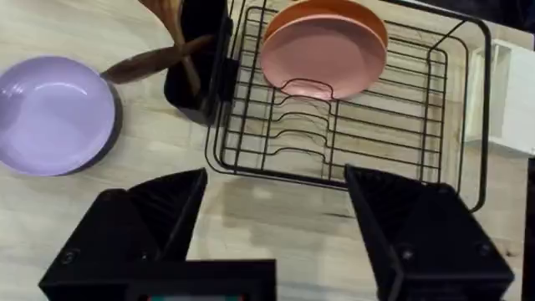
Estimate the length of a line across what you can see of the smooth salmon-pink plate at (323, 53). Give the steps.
True span ≈ 17.3 cm
Edge pixels: (260, 56), (385, 56)
Span in the image = 385 - 260 = 125 px
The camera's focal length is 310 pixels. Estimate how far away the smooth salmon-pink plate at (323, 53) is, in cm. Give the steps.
Depth = focal length · true span / span in the image = 310 · 17.3 / 125 = 42.9 cm
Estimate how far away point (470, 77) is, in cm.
56.7
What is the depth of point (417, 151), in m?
0.532
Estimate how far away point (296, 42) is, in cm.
42.1
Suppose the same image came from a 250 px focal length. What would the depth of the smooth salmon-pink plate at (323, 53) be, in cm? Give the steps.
Depth = focal length · true span / span in the image = 250 · 17.3 / 125 = 34.6 cm
